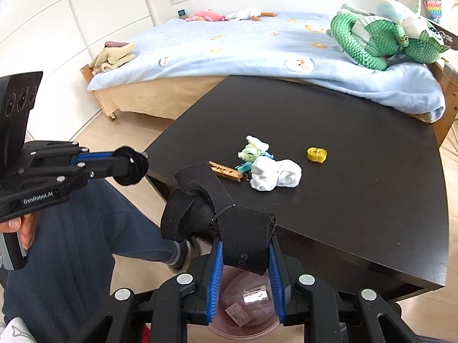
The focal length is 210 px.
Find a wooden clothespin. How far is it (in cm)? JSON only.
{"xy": [233, 173], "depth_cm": 30.9}
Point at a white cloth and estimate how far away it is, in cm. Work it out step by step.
Location: (268, 173)
Opposite edges: (251, 172), (301, 176)
Apparent size = √((301 - 251)² + (176 - 172)²) = 50 px
Actual size ≈ 7.1 cm
Distance = focal length · actual size / apparent size = 210 · 7.1 / 50 = 29.8 cm
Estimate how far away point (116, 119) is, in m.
1.351
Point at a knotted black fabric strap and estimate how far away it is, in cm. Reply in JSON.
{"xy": [201, 200], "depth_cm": 12.9}
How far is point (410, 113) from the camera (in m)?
0.350
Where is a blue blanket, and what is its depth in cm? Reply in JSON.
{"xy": [289, 45], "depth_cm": 62.0}
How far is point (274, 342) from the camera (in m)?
0.457
